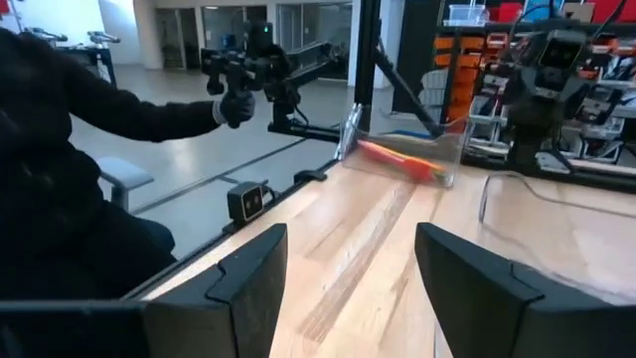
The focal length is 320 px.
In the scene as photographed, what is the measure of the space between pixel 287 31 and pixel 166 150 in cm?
286.5

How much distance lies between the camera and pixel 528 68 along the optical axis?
48.3 cm

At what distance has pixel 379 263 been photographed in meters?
0.388

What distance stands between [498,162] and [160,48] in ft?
20.770

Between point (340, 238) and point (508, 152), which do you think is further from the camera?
point (508, 152)

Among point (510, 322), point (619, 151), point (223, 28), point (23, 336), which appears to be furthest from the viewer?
point (223, 28)

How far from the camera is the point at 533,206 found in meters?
0.540

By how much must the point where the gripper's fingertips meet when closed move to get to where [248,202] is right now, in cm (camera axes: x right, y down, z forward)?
(-11.2, 1.4, 34.5)

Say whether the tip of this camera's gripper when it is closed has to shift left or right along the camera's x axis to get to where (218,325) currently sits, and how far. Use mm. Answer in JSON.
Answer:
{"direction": "left", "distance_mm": 27}

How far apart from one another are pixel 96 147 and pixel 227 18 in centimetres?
315.8

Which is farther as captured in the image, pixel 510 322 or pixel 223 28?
pixel 223 28

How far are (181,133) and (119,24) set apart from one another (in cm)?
605.9

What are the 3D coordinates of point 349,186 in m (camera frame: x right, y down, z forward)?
(0.054, 0.013, 0.592)

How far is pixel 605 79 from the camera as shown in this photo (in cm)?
181.4

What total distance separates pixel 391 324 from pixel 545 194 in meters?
0.458

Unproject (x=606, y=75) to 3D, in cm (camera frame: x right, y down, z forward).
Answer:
(163.9, -59.7, 180.7)

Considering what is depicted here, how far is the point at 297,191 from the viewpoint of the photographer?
0.568m

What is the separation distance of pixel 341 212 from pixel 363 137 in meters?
0.279

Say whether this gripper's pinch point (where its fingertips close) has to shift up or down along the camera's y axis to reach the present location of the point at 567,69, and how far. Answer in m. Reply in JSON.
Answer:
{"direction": "up", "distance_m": 0.183}

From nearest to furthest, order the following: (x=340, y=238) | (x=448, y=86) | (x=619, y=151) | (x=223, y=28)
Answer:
1. (x=340, y=238)
2. (x=619, y=151)
3. (x=448, y=86)
4. (x=223, y=28)

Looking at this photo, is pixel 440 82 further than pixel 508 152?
Yes

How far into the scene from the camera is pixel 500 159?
70.9cm

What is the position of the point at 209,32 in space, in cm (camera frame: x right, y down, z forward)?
(-190.9, -253.0, 545.2)

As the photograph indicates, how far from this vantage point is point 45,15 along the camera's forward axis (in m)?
4.175

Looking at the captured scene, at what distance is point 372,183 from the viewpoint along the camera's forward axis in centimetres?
61.0

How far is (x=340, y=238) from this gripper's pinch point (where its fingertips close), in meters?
0.332

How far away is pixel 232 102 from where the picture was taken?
665 mm
